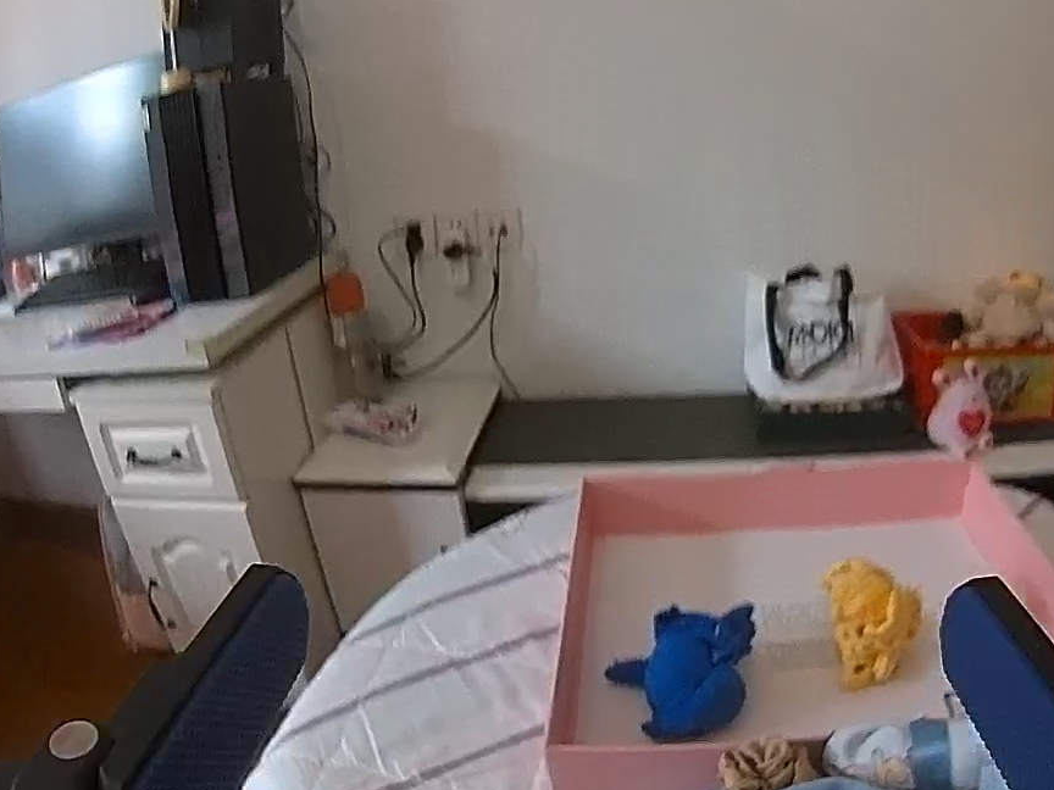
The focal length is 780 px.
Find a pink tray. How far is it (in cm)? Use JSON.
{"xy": [722, 540], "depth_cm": 55.2}
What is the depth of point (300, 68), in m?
1.494
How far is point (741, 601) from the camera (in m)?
0.487
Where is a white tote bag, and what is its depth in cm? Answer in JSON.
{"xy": [816, 341], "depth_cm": 152.9}
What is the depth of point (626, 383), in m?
1.727
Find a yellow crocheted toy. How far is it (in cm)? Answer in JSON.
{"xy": [877, 617], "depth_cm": 41.6}
